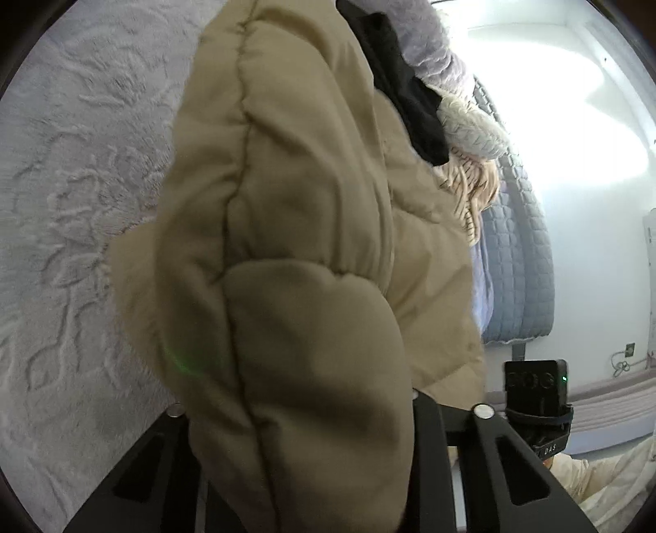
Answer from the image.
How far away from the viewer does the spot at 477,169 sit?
71.8 cm
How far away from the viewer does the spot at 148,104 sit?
7.1 cm
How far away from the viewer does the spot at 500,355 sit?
114.4 cm
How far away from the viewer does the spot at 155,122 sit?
7.7 cm
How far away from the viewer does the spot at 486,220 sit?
107.3 cm
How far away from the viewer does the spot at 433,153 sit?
57.1 cm
